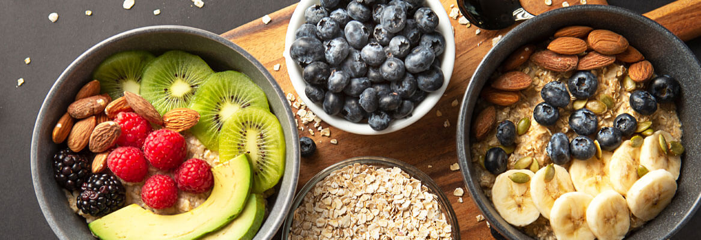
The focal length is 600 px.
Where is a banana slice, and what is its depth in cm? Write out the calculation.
Position in the image: (549, 189)
Endpoints: (536, 206), (563, 168)
Apparent span = sqrt((563 - 536)^2 + (206 - 168)^2) = 47 px
Actual span: about 2.7 cm
Depth = focal length * actual span / apparent span = 600 * 2.7 / 47 = 34.5 cm
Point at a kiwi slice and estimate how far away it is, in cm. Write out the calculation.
Position in the image: (256, 144)
Endpoints: (238, 110), (275, 184)
Apparent span = sqrt((275 - 238)^2 + (184 - 110)^2) = 83 px
Actual span: about 4.6 cm
Depth = focal length * actual span / apparent span = 600 * 4.6 / 83 = 33.3 cm
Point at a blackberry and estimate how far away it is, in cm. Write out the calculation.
Position in the image: (101, 195)
Endpoints: (78, 206), (122, 186)
Apparent span = sqrt((122 - 78)^2 + (206 - 186)^2) = 48 px
Actual span: about 2.6 cm
Depth = focal length * actual span / apparent span = 600 * 2.6 / 48 = 32.5 cm
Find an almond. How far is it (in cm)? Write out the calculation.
Position in the image: (554, 61)
Endpoints: (531, 57), (576, 64)
Apparent span = sqrt((576 - 531)^2 + (64 - 57)^2) = 46 px
Actual span: about 2.6 cm
Depth = focal length * actual span / apparent span = 600 * 2.6 / 46 = 33.9 cm
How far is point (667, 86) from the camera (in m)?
0.340
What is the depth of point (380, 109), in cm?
34.5
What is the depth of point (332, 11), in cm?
36.0
